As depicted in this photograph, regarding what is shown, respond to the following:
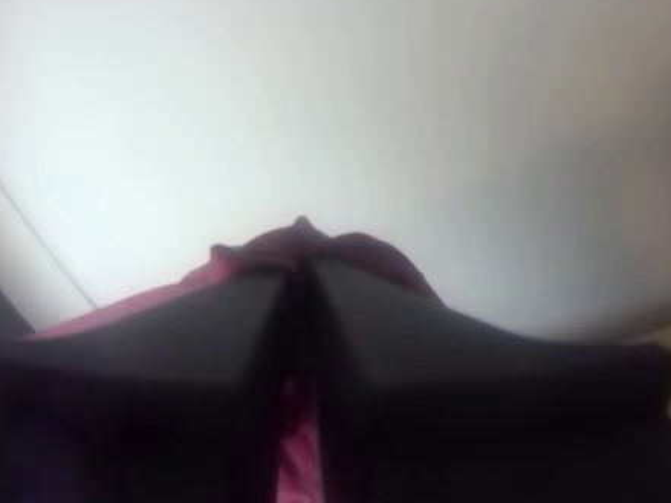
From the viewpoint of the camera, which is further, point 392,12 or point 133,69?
point 133,69

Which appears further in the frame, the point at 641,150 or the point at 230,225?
the point at 230,225

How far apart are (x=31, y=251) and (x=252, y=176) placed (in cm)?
88.1

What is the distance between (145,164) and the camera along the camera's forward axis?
89.7cm

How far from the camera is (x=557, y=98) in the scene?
0.574 meters

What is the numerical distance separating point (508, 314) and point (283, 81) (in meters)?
0.501

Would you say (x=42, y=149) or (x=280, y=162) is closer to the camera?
(x=280, y=162)

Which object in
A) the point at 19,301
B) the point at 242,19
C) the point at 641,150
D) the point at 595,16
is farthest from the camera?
the point at 19,301

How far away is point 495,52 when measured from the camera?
0.566m

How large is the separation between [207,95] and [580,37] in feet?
1.749

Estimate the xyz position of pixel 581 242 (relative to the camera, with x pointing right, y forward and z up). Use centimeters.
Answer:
(34.6, 68.7, -0.1)

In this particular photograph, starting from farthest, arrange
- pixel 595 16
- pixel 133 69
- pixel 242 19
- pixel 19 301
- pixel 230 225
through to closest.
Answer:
pixel 19 301 → pixel 230 225 → pixel 133 69 → pixel 242 19 → pixel 595 16

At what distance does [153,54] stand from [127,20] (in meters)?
0.071

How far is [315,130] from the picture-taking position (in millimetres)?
723

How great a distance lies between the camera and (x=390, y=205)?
0.759m

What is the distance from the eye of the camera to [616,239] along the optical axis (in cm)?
66.3

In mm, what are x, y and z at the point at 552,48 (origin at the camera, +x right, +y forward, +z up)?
(256, 538, 223)

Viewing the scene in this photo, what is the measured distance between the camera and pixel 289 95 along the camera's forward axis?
0.701 meters

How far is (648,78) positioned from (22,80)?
3.591 ft

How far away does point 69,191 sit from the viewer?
1.050 metres

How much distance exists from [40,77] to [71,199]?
297 millimetres

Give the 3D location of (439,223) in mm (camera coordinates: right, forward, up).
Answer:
(149, 750, 37)

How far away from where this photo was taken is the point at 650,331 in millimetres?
741
